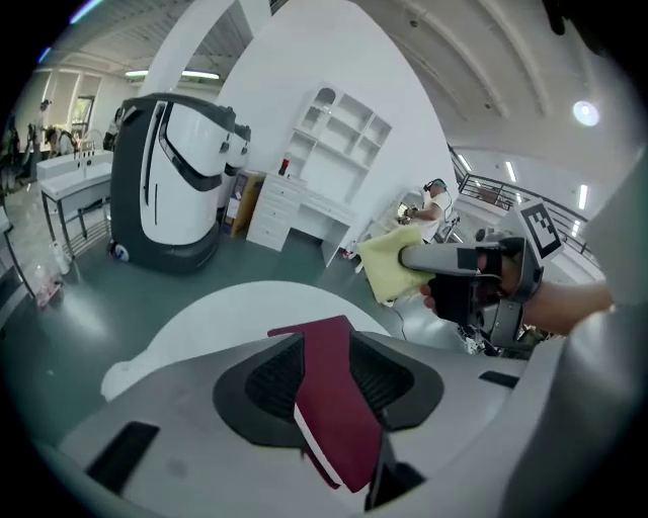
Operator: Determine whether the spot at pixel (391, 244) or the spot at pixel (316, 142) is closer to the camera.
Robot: the spot at pixel (391, 244)
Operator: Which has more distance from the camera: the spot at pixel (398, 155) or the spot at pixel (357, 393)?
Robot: the spot at pixel (398, 155)
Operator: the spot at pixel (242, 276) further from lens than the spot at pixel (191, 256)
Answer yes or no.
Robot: yes
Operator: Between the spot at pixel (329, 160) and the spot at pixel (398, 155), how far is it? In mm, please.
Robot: 964 mm
